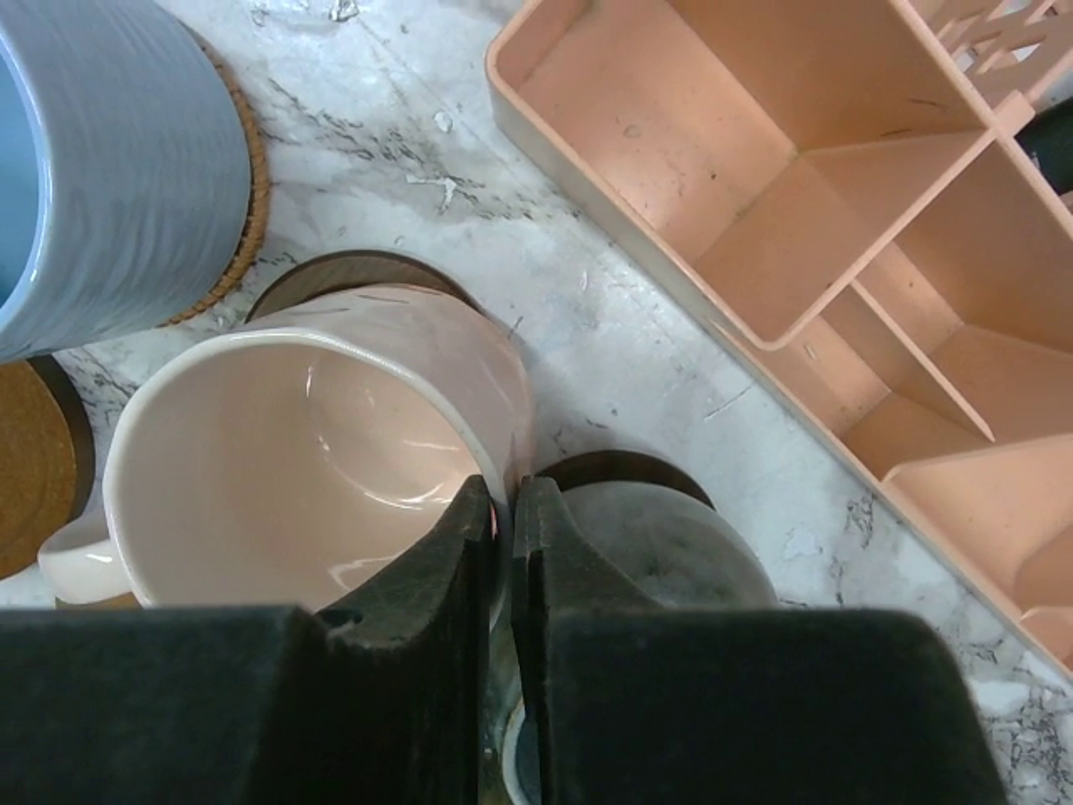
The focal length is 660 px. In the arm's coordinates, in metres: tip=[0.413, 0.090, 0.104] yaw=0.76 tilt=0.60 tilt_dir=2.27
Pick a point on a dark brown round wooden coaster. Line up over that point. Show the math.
Dark brown round wooden coaster: pixel (326, 275)
Spot straight below the gripper: (504, 389)
Error right in the image ≈ -0.057 m
Error up in the image ≈ 0.040 m
Image right, in the arm's axes = (cos(yaw), sin(yaw)) = (cos(0.76), sin(0.76)) = (0.725, 0.689)
Image up, in the arm's axes = (-sin(yaw), cos(yaw)) = (-0.689, 0.725)
Move = error right * image right + error up * image up = -0.057 * (0.725, 0.689) + 0.040 * (-0.689, 0.725) = (-0.069, -0.010) m
Goal = tip + move = (0.413, 0.090) + (-0.069, -0.010) = (0.344, 0.080) m
Length of the move = sqrt((-0.069)^2 + (-0.010)^2) = 0.070 m
Lined up before the move (within 0.02 m)? 0.070 >= 0.02, so no
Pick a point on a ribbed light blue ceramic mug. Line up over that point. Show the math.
Ribbed light blue ceramic mug: pixel (124, 155)
Spot straight below the gripper: (504, 389)
Error right in the image ≈ -0.079 m
Error up in the image ≈ 0.071 m
Image right, in the arm's axes = (cos(yaw), sin(yaw)) = (cos(0.76), sin(0.76)) = (0.725, 0.689)
Image up, in the arm's axes = (-sin(yaw), cos(yaw)) = (-0.689, 0.725)
Move = error right * image right + error up * image up = -0.079 * (0.725, 0.689) + 0.071 * (-0.689, 0.725) = (-0.106, -0.003) m
Goal = tip + move = (0.413, 0.090) + (-0.106, -0.003) = (0.307, 0.087) m
Length of the move = sqrt((-0.106)^2 + (-0.003)^2) = 0.106 m
Lined up before the move (within 0.02 m)? 0.106 >= 0.02, so no
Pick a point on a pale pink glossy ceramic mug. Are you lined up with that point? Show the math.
Pale pink glossy ceramic mug: pixel (299, 445)
Spot straight below the gripper: (504, 389)
Error right in the image ≈ -0.062 m
Error up in the image ≈ -0.009 m
Image right, in the arm's axes = (cos(yaw), sin(yaw)) = (cos(0.76), sin(0.76)) = (0.725, 0.689)
Image up, in the arm's axes = (-sin(yaw), cos(yaw)) = (-0.689, 0.725)
Move = error right * image right + error up * image up = -0.062 * (0.725, 0.689) + (-0.009) * (-0.689, 0.725) = (-0.039, -0.049) m
Goal = tip + move = (0.413, 0.090) + (-0.039, -0.049) = (0.374, 0.041) m
Length of the move = sqrt((-0.039)^2 + (-0.049)^2) = 0.063 m
Lined up (within 0.02 m)? 0.063 >= 0.02, so no
